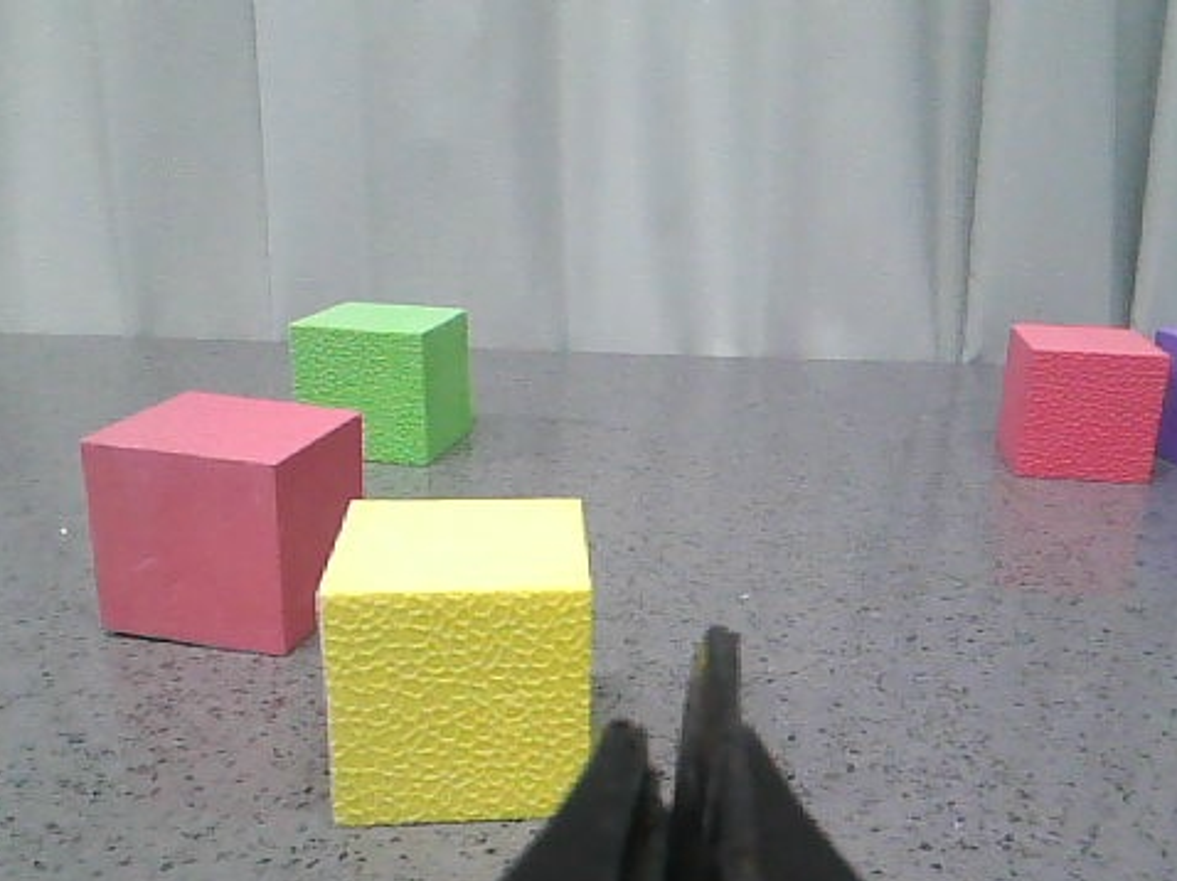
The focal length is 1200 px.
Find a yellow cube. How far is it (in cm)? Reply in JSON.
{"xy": [456, 655], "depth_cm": 27.1}
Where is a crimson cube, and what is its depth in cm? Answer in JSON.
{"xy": [220, 520], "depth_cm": 35.0}
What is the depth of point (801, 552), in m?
0.46
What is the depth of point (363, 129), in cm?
72.8
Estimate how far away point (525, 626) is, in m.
0.27
